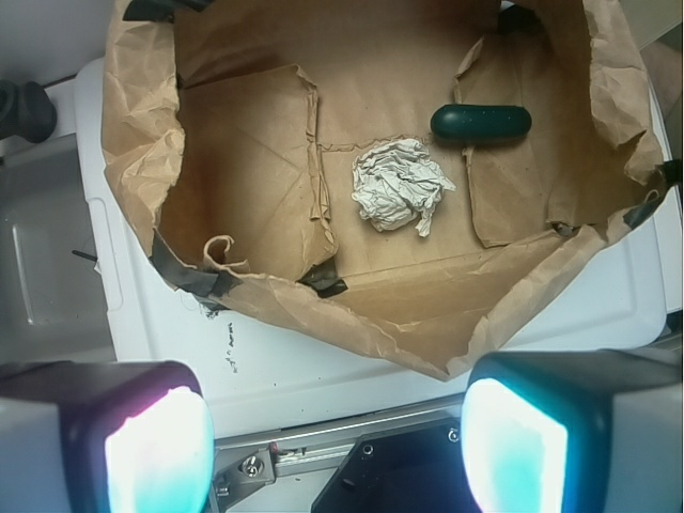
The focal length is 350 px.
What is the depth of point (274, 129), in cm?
24.4
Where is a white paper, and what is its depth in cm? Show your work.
Pixel: (400, 184)
Edges: (369, 150), (429, 229)
Size in the image = sqrt((429 - 369)**2 + (229 - 150)**2) = 99 px
True size ~ 6.4 cm
Distance = focal length * true size / size in the image = 350 * 6.4 / 99 = 22.6 cm
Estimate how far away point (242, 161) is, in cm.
24.6
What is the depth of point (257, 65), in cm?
24.1
